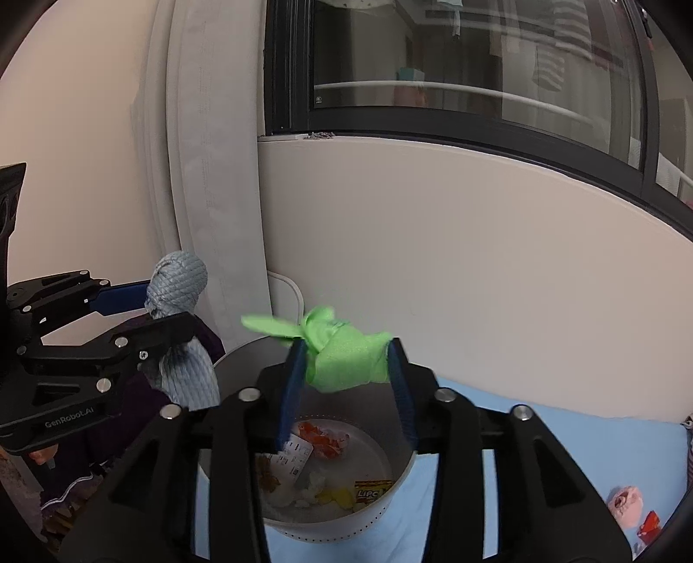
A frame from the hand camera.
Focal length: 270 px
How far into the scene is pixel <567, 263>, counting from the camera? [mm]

Roughly 343 mm from the viewpoint.

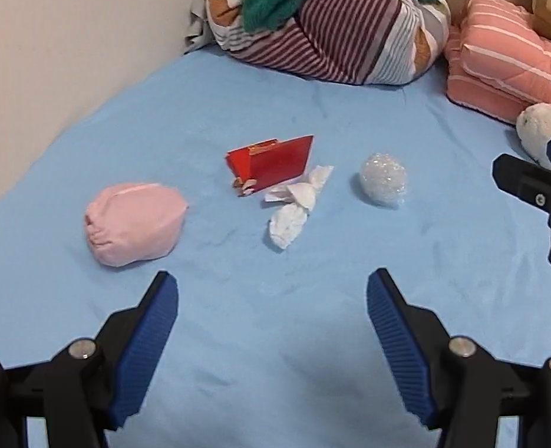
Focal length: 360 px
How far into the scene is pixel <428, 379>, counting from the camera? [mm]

Roughly 72 mm from the viewpoint.

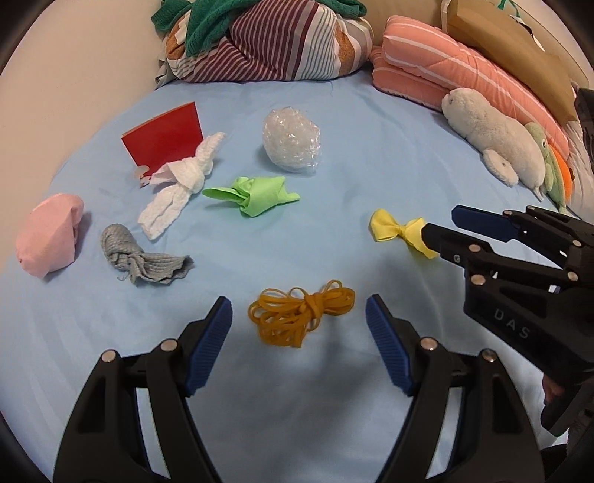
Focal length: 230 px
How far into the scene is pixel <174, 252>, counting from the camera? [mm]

Roughly 185 mm from the viewpoint.

